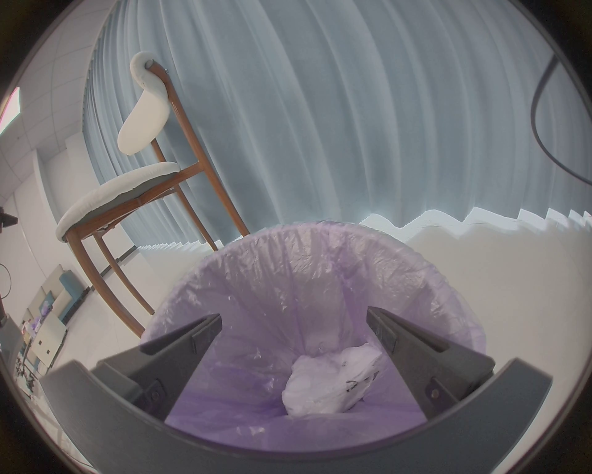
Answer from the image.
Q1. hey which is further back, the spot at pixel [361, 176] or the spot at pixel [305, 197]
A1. spot at pixel [305, 197]

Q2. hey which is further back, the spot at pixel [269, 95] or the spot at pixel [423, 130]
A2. spot at pixel [269, 95]

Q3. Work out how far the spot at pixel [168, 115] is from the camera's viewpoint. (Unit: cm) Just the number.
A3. 35.9

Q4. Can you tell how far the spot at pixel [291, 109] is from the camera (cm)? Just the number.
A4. 37.6

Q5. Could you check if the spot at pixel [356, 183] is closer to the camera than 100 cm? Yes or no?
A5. yes

